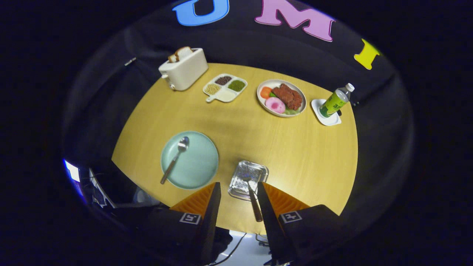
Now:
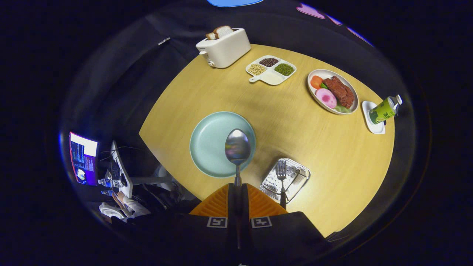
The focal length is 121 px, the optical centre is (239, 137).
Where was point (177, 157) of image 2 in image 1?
[152, 178]
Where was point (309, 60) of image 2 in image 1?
[259, 72]
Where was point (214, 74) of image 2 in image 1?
[175, 96]
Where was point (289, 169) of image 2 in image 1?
[252, 171]
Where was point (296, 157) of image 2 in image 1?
[256, 161]
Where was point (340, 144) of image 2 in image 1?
[295, 142]
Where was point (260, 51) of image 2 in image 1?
[216, 70]
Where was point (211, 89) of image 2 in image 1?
[173, 111]
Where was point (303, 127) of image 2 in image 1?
[258, 134]
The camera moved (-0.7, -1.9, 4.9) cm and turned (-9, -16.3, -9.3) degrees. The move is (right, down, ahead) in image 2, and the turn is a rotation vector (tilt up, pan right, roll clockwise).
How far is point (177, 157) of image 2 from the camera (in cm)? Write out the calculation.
Same point in image 1: (152, 178)
Lens distortion: too large to triangulate
Depth ≈ 39.5 cm
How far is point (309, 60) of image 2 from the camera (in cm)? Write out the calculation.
Same point in image 1: (259, 72)
Lens distortion: too large to triangulate
Depth ≈ 35.3 cm
